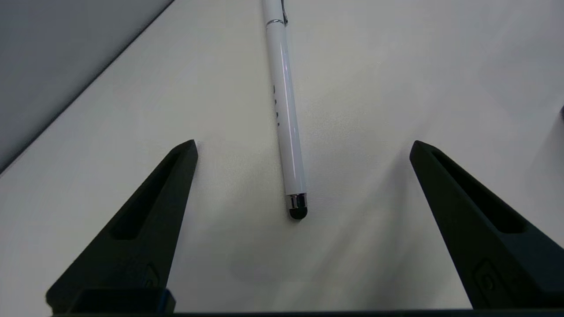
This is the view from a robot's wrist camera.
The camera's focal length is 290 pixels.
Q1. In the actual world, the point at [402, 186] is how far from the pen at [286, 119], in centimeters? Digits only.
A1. 6.6

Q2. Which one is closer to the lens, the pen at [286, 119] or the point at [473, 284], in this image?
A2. point at [473, 284]

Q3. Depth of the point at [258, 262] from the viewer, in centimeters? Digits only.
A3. 13.0

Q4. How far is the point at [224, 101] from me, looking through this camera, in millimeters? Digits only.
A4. 141

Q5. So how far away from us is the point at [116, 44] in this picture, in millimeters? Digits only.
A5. 133

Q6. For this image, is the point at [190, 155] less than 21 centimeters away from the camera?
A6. Yes

